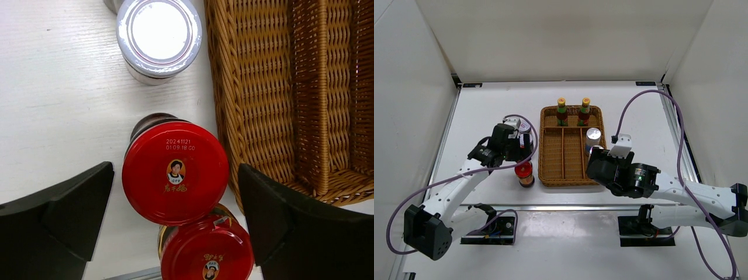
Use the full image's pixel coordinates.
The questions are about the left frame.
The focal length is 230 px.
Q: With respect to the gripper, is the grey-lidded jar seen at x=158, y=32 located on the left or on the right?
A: left
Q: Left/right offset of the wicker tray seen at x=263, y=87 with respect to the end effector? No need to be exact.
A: 4 in right
